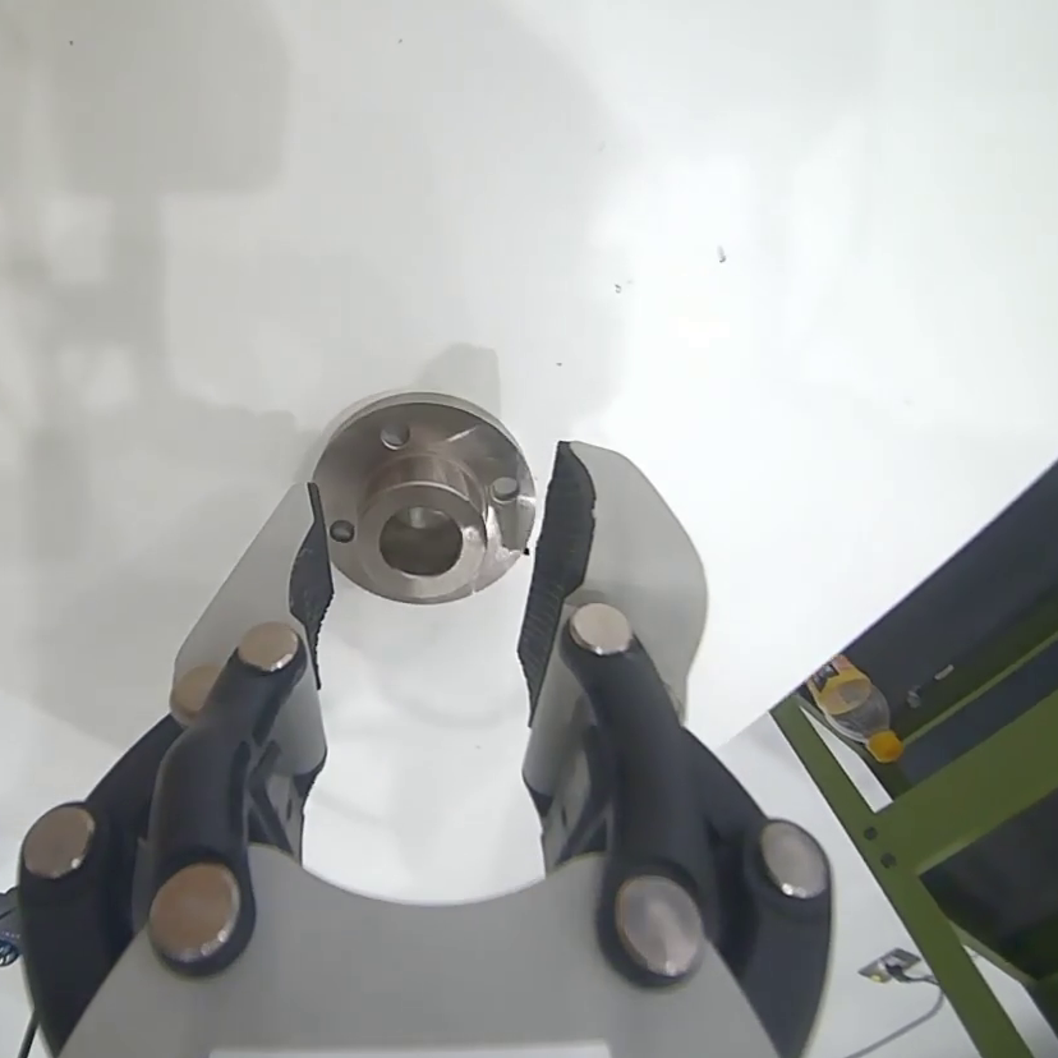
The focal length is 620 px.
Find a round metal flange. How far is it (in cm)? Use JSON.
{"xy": [427, 486], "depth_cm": 13.1}
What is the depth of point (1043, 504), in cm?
70.2
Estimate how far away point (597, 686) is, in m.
0.081
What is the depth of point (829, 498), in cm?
15.6
